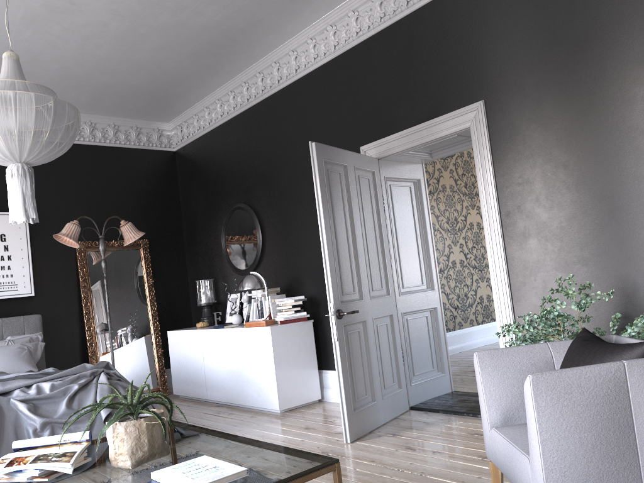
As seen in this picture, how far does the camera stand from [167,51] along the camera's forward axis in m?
5.95

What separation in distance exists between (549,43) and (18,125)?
3590 millimetres

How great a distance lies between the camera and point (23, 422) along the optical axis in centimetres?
427

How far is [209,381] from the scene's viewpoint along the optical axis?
6639 millimetres

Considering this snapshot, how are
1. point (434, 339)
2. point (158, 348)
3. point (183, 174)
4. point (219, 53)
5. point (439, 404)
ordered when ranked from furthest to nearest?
point (183, 174), point (158, 348), point (219, 53), point (434, 339), point (439, 404)

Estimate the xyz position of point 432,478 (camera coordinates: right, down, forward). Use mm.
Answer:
(661, 1356, 3341)

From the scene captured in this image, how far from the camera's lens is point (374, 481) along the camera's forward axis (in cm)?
341

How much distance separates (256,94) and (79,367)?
12.0 feet

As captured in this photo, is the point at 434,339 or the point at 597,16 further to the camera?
the point at 434,339

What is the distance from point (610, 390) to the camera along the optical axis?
81.3 inches

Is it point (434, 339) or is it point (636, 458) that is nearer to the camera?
point (636, 458)

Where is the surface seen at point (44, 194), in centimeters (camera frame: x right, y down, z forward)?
(-357, -75, 716)

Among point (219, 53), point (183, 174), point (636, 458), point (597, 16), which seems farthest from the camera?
point (183, 174)

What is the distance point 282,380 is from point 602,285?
124 inches

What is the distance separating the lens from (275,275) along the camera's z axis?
6632mm

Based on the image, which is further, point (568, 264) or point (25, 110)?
point (568, 264)

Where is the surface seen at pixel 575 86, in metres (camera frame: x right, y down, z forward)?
(1.75, -1.15, 3.86)

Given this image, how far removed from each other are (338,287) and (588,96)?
88.1 inches

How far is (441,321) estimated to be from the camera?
5655 millimetres

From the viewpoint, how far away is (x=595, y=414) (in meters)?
2.05

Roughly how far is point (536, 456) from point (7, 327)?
20.8 ft

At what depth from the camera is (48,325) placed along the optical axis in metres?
7.01

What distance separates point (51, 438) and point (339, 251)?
2618 mm
